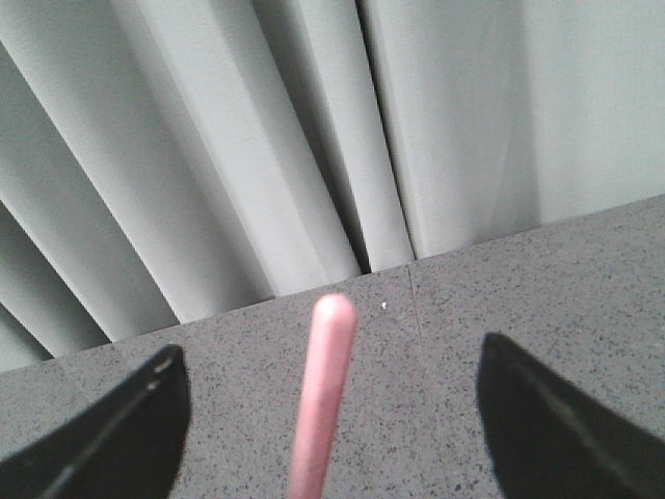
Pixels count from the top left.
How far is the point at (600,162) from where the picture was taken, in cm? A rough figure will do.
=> 44cm
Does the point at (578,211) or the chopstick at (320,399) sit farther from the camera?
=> the point at (578,211)
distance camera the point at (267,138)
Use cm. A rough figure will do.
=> 39cm
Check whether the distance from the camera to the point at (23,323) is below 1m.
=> yes
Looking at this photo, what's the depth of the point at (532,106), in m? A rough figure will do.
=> 0.43m
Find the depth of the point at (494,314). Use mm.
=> 376mm
